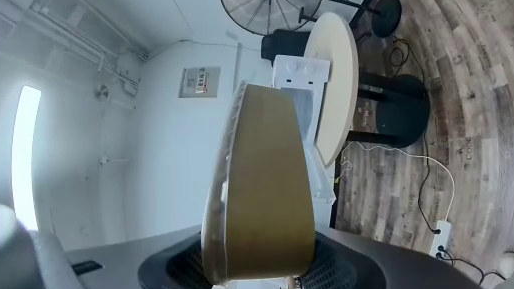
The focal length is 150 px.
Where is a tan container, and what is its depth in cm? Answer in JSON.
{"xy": [258, 229], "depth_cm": 6.9}
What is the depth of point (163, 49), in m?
1.86
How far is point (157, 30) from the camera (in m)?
1.52
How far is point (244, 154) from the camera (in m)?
0.09
